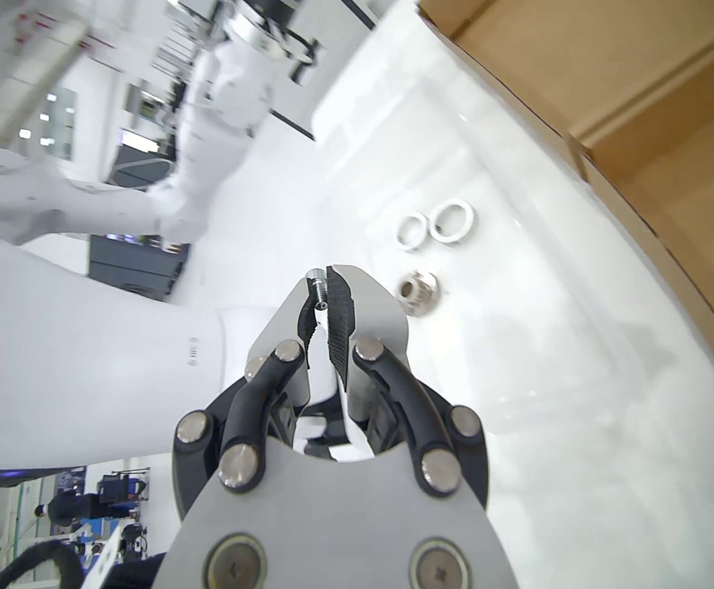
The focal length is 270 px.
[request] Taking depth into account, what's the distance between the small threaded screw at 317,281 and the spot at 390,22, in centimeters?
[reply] 61.5 centimeters
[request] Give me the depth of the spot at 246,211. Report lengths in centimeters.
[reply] 334.9 centimeters
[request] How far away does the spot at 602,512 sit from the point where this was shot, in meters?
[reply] 0.158 meters
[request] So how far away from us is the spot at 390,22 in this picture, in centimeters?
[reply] 47.6 centimeters
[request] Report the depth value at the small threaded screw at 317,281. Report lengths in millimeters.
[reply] 129 millimeters
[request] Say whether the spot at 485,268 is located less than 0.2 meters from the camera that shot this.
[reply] No
